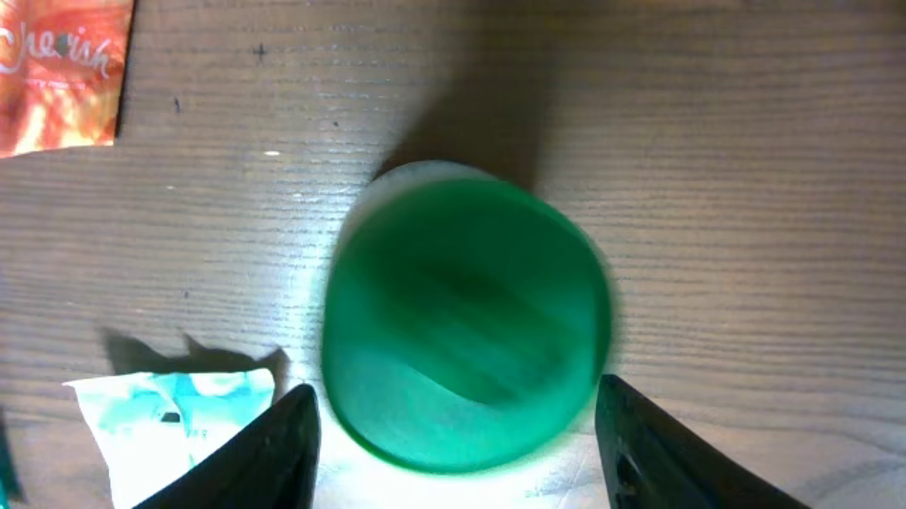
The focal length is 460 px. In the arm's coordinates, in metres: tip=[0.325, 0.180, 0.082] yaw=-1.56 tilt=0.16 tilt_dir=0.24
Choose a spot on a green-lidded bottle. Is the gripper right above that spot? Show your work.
Green-lidded bottle: at (470, 306)
Spot straight below the gripper: (458, 277)
Gap right in the image ≈ 0.004 m
Gap up in the image ≈ 0.024 m (measured in the arm's xy plane; from this camera angle, the point appears below the landing spot)
Image right, in the arm's axes = (cos(yaw), sin(yaw)) = (cos(-1.56), sin(-1.56)) = (0.011, -1.000)
Image up, in the arm's axes = (-sin(yaw), cos(yaw)) = (1.000, 0.011)
Move = gap right · image right + gap up · image up = 0.004 · (0.011, -1.000) + 0.024 · (1.000, 0.011) = (0.024, -0.004) m
Goal = tip + move = (0.325, 0.180) + (0.024, -0.004) = (0.349, 0.176) m
Distance to move = √(0.024² + (-0.004)²) = 0.024 m
Lined up (within 0.02 m)? 0.024 ≥ 0.02, so no
